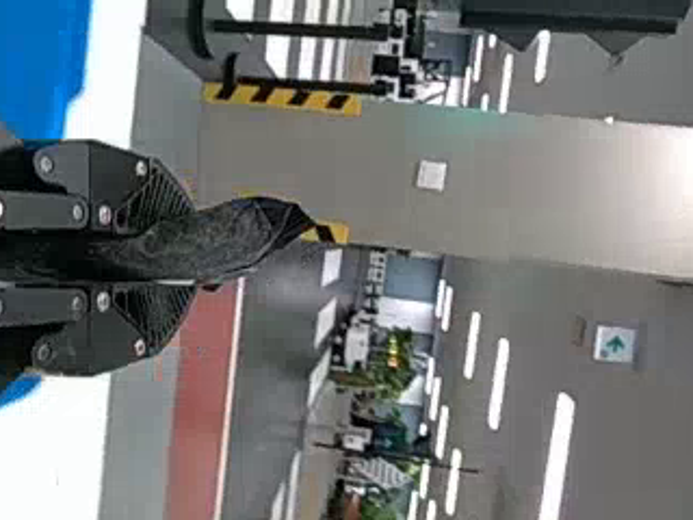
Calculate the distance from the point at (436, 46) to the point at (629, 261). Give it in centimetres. Estimated: 956.6 cm.
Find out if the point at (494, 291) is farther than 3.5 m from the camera Yes
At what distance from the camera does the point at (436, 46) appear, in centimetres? I'd say 1039.2 cm.
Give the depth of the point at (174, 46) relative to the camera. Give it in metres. Close to 2.042 m.
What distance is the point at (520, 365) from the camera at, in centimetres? The depth is 569.0 cm.
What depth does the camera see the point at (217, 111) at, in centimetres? Its depth is about 233.8 cm.
